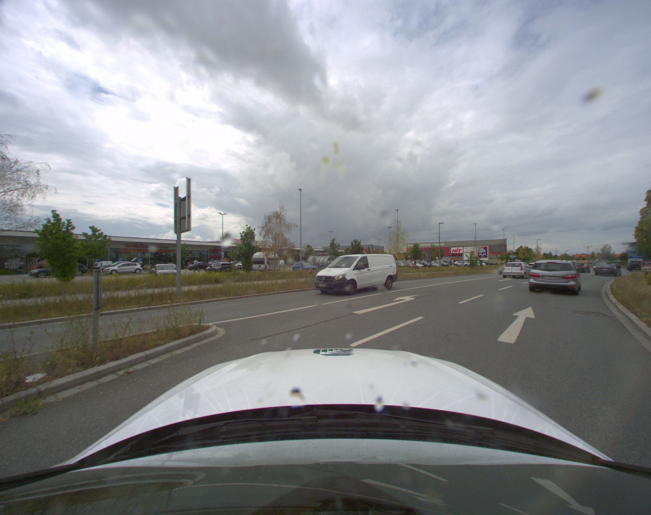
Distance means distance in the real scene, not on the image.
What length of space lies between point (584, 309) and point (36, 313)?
1662 cm

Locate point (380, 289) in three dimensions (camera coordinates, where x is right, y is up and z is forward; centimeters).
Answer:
(260, -172, 1261)

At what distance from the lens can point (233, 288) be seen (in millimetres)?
11301

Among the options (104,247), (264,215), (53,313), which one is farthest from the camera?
(104,247)

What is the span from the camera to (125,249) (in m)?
50.8

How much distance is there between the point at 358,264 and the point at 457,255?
160 feet

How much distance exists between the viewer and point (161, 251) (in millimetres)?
56212

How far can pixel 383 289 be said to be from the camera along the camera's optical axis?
13048mm

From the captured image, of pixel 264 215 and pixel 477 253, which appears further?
pixel 477 253

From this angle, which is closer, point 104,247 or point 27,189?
point 27,189

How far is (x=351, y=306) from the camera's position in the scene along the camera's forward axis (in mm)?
7722

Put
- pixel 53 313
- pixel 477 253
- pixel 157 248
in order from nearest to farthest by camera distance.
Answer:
pixel 53 313, pixel 477 253, pixel 157 248

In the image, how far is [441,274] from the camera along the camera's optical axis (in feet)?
83.7

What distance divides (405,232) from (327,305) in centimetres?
2609

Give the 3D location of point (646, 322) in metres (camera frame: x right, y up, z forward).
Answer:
(7.01, -1.46, 5.40)

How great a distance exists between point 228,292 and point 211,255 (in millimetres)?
54874

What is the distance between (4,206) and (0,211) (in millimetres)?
253

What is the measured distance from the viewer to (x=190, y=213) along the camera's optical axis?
31.1 ft

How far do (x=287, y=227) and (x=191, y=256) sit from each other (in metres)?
51.7

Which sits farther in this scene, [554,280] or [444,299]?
[554,280]

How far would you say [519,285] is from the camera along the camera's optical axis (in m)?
14.6

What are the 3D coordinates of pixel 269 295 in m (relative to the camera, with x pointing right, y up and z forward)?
(-2.79, -1.76, 11.13)

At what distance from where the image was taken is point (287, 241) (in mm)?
20637
